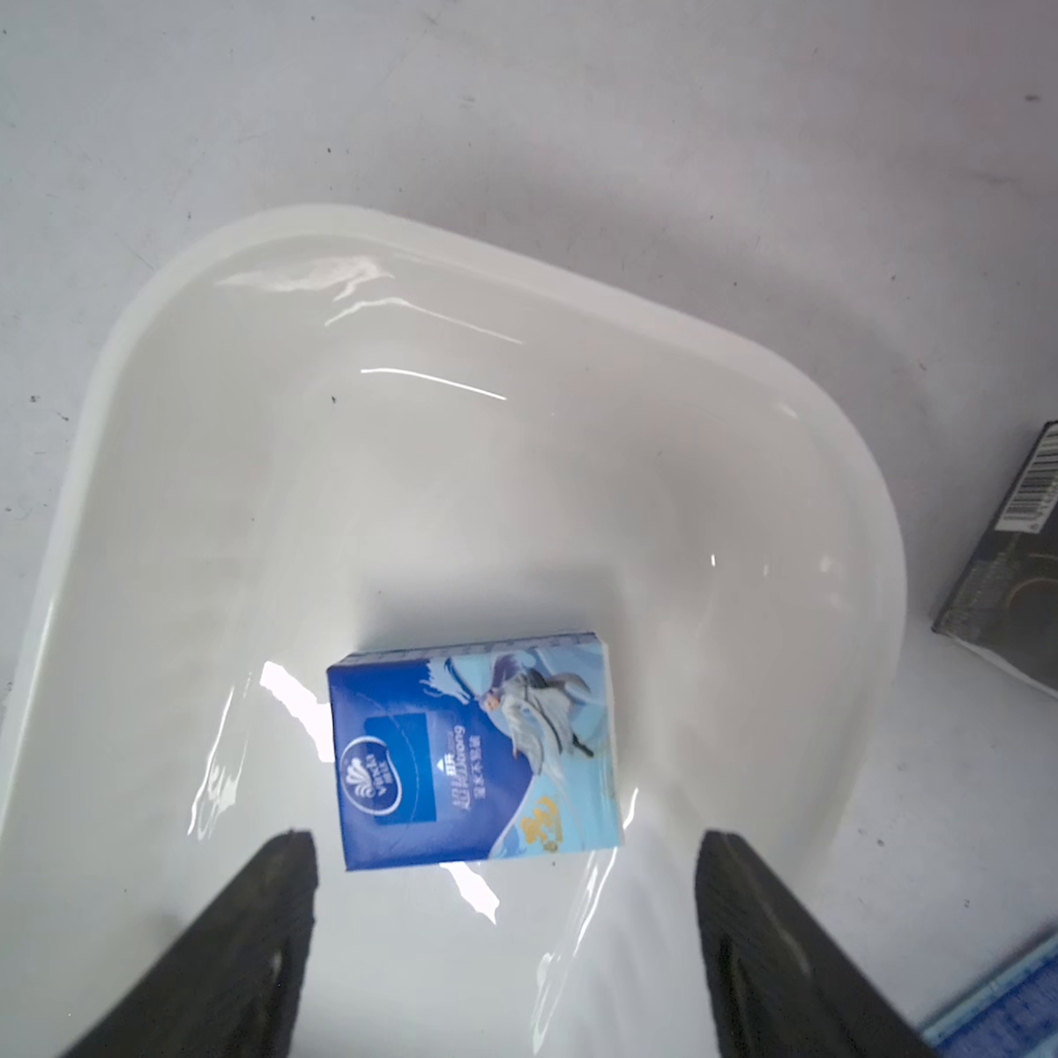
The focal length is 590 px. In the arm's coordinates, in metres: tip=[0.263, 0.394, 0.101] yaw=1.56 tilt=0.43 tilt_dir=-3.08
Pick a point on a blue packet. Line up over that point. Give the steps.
Blue packet: pixel (475, 750)
Where the gripper would land: (517, 748)
Offset right in the picture ~ -0.010 m
Offset up in the picture ~ -0.001 m
Picture right, in the arm's axes = (cos(yaw), sin(yaw)) = (cos(1.56), sin(1.56)) = (0.011, 1.000)
Picture up, in the arm's axes = (-sin(yaw), cos(yaw)) = (-1.000, 0.011)
Move = offset right * picture right + offset up * picture up = -0.010 * (0.011, 1.000) + (-0.001) * (-1.000, 0.011) = (0.001, -0.010) m
New position = tip + move = (0.263, 0.394) + (0.001, -0.010) = (0.264, 0.384) m
Distance to move = sqrt(0.001**2 + (-0.010)**2) = 0.010 m
Lined up to begin with (within 0.02 m)? 0.010 < 0.02, so yes
